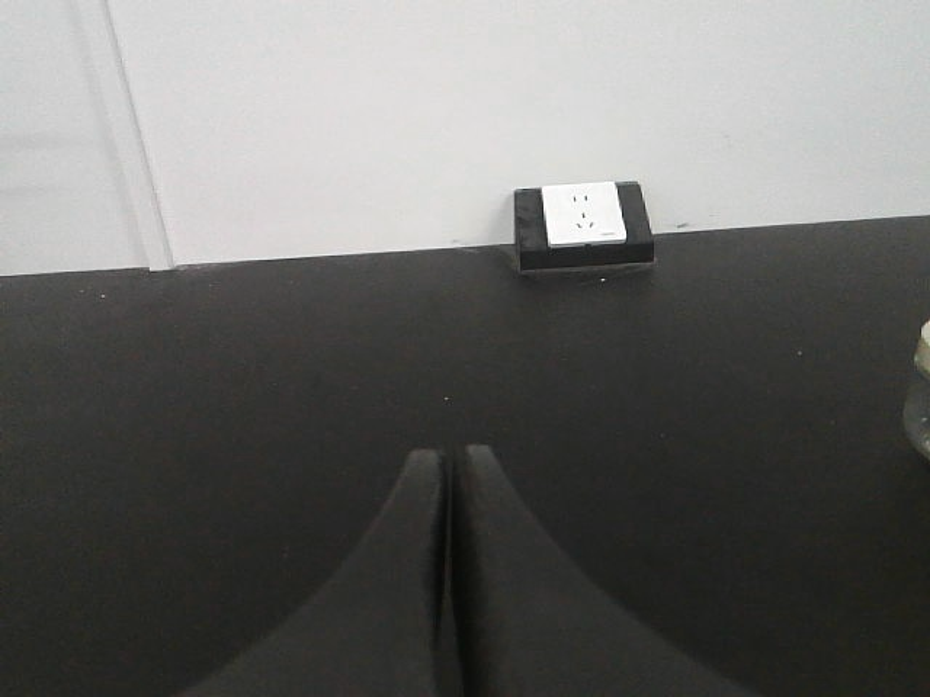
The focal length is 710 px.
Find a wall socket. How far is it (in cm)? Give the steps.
Position in the image: (583, 211)
Opposite edges: (545, 216), (620, 211)
Apparent size = √((620 − 545)² + (216 − 211)²) = 75 px
True size ≈ 8.4 cm
Depth = focal length × true size ÷ apparent size = 710 × 8.4 ÷ 75 = 79.5 cm
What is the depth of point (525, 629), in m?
0.067
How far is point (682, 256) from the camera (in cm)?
79.7
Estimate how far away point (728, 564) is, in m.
0.389
